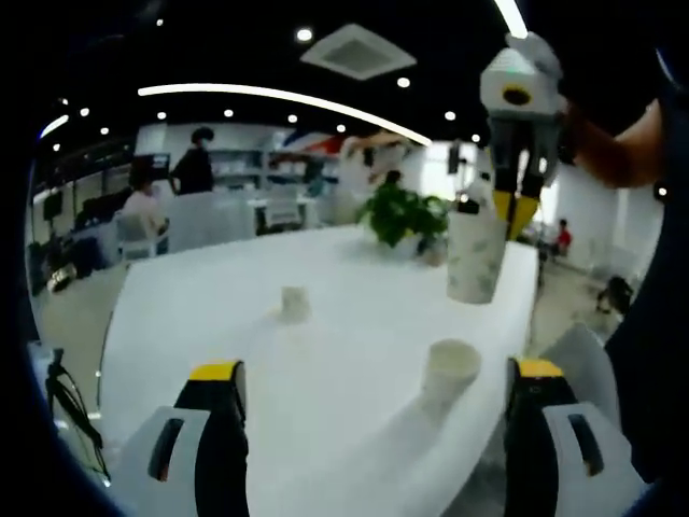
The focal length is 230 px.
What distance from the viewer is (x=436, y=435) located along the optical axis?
0.236m

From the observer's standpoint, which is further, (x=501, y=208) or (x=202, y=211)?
(x=202, y=211)

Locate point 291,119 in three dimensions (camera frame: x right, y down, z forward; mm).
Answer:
(-1864, -3548, 4555)

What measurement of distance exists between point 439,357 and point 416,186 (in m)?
6.620

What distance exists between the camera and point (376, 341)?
0.435 meters

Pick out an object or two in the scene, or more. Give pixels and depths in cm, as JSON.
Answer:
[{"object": "plain cup", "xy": [449, 371], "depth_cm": 22.8}, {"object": "small cup", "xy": [293, 303], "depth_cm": 45.2}, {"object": "tabletop", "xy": [323, 366], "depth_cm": 35.5}, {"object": "patterned paper cup", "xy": [475, 255], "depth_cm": 19.3}]

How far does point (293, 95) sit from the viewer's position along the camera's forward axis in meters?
2.853

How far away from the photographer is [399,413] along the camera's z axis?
0.906 feet

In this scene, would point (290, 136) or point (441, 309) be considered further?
point (290, 136)

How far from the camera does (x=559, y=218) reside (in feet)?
12.488

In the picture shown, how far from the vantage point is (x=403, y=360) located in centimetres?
38.8

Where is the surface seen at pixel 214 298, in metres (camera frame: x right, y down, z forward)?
(-0.402, 0.090, 0.502)

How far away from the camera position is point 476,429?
0.238m

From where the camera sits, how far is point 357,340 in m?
0.433

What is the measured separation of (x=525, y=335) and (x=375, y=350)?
0.386m

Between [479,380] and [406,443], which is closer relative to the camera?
[406,443]

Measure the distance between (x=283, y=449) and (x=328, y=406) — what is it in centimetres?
9.6

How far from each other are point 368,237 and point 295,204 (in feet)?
6.912
